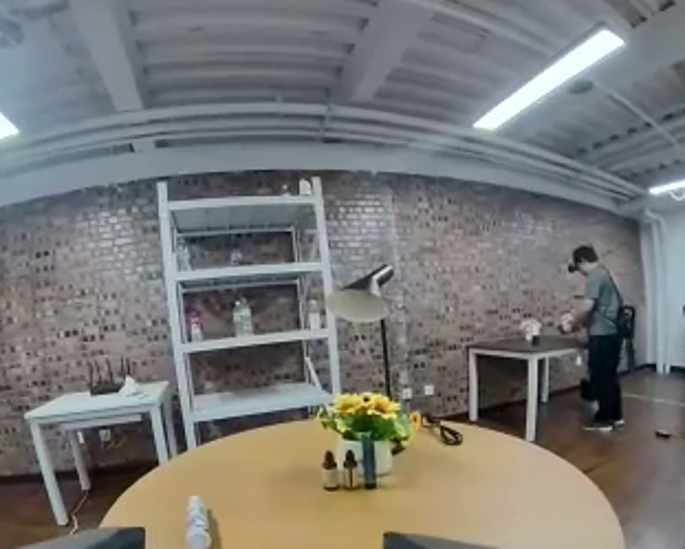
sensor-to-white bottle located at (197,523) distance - 0.39 m
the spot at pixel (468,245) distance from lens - 3.48 m
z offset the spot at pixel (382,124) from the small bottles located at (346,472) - 2.29 m
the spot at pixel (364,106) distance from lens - 2.98 m
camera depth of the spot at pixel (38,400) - 1.83 m
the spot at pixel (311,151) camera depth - 3.01 m
